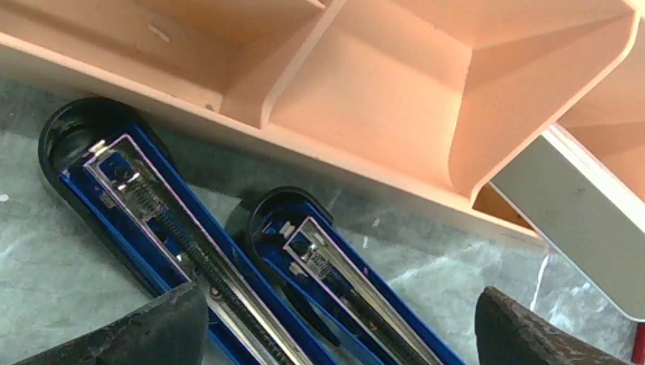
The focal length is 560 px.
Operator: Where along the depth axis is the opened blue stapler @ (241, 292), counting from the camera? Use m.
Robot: It's roughly 0.170 meters from the lens.
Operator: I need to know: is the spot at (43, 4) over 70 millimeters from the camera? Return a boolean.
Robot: true
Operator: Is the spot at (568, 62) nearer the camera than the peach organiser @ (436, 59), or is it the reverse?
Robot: The spot at (568, 62), by the look of it.
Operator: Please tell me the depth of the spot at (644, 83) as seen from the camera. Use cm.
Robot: Somewhere near 19.3 centimeters.
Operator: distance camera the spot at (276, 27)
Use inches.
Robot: I'd say 5.9 inches.
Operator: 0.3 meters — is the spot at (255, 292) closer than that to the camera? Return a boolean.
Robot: true
